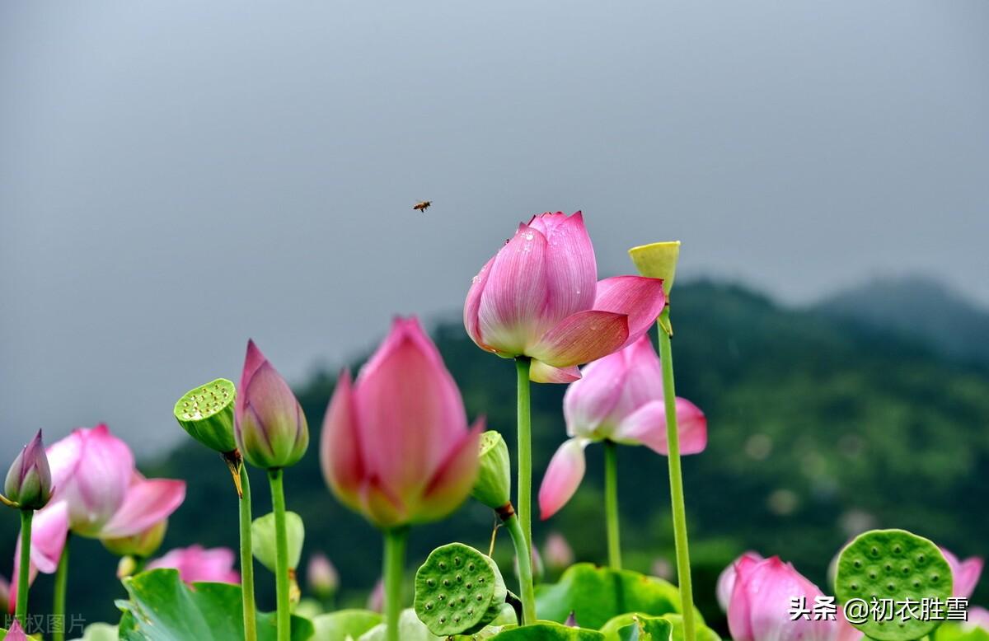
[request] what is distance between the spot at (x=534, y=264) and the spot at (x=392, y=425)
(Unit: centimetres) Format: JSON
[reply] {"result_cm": 28.9}
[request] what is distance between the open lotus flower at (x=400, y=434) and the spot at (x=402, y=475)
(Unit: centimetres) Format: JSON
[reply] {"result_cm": 2.2}
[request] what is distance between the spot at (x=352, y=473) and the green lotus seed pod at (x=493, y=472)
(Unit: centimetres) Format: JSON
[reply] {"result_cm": 23.0}
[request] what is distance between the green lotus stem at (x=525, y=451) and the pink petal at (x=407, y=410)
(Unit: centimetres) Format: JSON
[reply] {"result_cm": 26.9}
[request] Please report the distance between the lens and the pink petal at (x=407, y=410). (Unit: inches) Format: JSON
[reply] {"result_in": 30.9}
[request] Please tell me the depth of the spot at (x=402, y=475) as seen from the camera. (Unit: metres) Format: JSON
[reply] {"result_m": 0.786}
